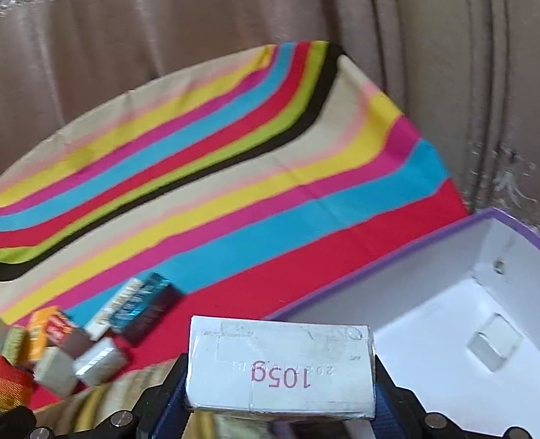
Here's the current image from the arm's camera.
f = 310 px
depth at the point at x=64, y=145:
58.1cm
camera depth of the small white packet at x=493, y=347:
22.6cm
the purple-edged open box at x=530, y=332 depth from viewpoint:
24.3cm
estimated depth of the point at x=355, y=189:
35.9cm
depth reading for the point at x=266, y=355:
7.7cm
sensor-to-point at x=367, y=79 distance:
39.2cm
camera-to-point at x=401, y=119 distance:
36.5cm
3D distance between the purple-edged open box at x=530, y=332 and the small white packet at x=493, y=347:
8.4cm
